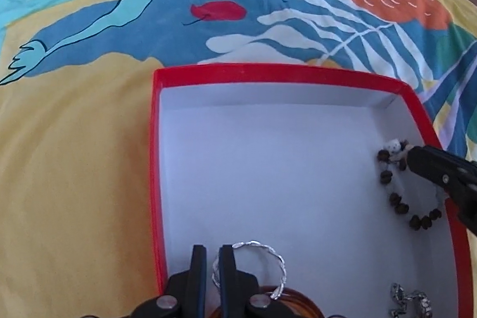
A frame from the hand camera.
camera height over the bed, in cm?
13.8 centimetres
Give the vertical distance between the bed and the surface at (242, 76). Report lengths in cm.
2.9 centimetres
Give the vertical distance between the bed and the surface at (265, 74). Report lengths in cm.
3.0 centimetres
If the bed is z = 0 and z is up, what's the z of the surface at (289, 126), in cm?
0.0 centimetres
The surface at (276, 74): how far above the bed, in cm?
3.1 centimetres
